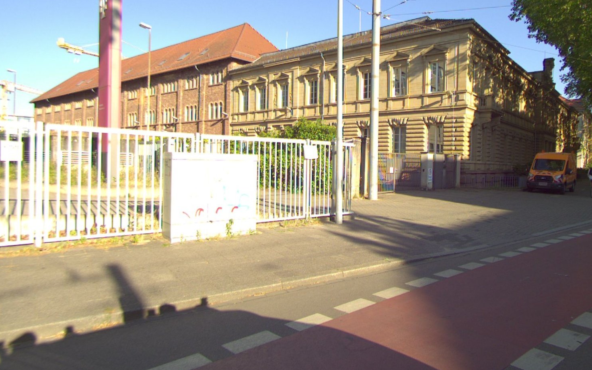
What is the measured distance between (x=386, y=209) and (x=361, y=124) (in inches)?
724

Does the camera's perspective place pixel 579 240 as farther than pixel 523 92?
No

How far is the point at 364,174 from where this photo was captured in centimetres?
1656

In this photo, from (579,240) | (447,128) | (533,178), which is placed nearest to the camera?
(579,240)

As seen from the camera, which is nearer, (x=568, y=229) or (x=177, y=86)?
(x=568, y=229)

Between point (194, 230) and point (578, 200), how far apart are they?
17.7 m

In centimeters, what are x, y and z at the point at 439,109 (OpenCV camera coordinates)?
(957, -484, 2583)

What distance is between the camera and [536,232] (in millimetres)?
9271

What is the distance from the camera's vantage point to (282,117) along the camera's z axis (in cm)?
3549

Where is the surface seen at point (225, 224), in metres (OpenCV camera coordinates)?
(-1.32, 0.71, 7.72)

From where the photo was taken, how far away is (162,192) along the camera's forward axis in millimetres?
7533

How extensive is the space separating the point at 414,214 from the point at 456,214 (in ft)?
4.76

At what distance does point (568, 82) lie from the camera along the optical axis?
5957cm

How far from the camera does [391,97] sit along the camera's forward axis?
28231 millimetres

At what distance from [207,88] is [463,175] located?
2914cm

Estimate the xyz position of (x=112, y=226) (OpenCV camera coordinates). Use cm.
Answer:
(-335, 72, 757)

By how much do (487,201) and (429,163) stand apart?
5.32m

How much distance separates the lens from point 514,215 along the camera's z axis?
11.9 meters

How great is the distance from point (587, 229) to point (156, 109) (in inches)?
1916

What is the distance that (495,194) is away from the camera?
19390 millimetres

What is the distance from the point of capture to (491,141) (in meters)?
28.3

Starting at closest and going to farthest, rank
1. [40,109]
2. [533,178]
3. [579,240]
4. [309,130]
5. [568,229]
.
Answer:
1. [579,240]
2. [568,229]
3. [309,130]
4. [533,178]
5. [40,109]

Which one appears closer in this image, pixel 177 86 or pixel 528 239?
pixel 528 239
